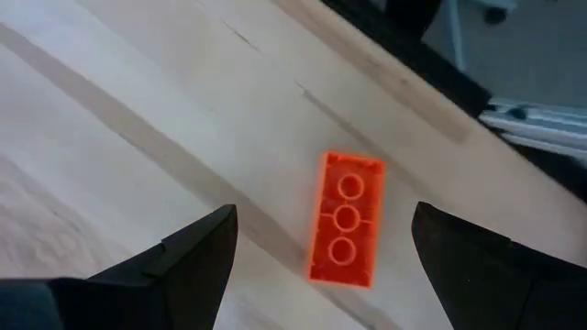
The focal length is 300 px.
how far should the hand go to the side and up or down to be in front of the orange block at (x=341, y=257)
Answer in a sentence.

Shift 1.3 cm right and 3.9 cm down.

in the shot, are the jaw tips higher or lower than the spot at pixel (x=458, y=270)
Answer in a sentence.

In the shot, the jaw tips appear higher than the spot at pixel (x=458, y=270).

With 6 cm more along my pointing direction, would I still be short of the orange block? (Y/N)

N.

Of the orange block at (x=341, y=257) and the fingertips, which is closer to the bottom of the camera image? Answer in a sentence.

The orange block at (x=341, y=257) is closer to the bottom edge than the fingertips.

